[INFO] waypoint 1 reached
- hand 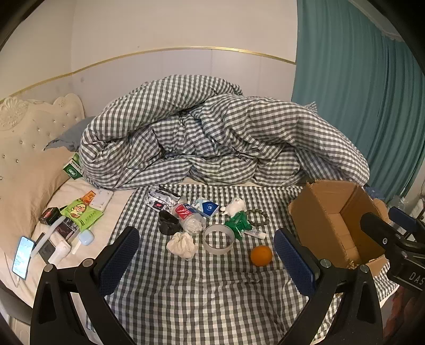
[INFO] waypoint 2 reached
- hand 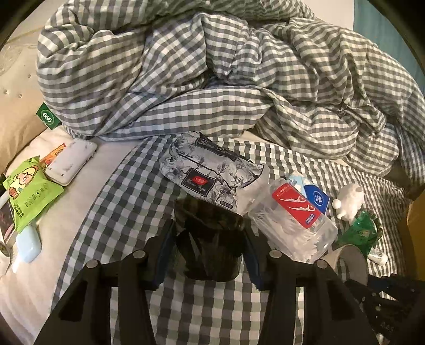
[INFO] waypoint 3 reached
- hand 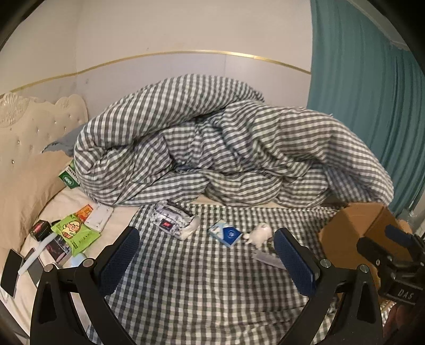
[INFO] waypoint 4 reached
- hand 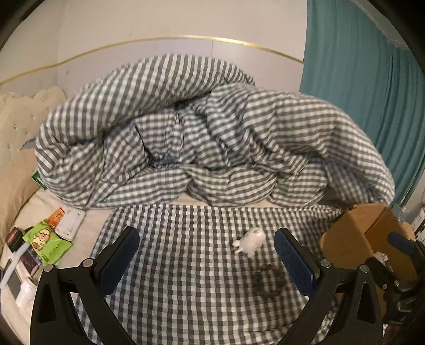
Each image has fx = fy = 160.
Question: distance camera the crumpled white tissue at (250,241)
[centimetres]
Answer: Approx. 33.0 centimeters

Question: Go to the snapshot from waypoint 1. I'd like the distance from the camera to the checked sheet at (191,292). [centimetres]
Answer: Approx. 30.0 centimeters

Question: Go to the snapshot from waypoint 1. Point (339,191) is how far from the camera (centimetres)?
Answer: Approx. 41.0 centimeters

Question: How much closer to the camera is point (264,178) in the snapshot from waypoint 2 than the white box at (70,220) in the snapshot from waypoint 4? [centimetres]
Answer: 14.9 centimeters

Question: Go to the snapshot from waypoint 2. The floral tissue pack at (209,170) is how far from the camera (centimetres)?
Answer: Approx. 20.4 centimeters

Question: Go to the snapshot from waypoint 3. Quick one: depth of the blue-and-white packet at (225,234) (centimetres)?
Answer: Approx. 40.1 centimeters

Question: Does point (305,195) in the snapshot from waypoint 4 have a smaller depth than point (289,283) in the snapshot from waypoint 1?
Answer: No

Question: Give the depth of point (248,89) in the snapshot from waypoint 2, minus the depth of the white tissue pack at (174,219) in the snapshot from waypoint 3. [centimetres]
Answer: -18.5 centimeters

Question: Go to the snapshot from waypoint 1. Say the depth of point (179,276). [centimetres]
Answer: Approx. 34.7 centimeters

